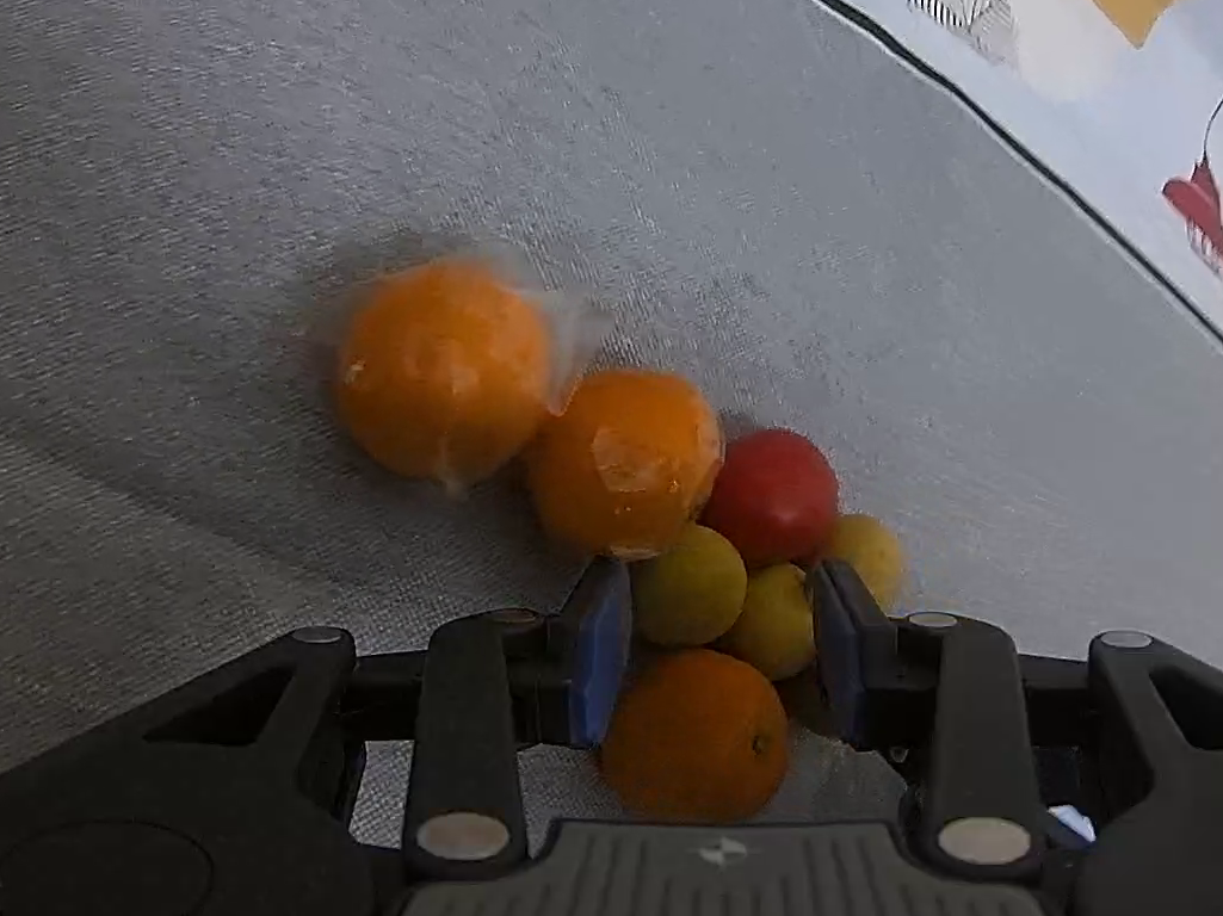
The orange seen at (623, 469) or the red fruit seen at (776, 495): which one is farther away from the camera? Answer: the red fruit
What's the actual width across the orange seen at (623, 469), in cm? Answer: about 3.2 centimeters
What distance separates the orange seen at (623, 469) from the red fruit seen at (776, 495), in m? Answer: about 0.046 meters
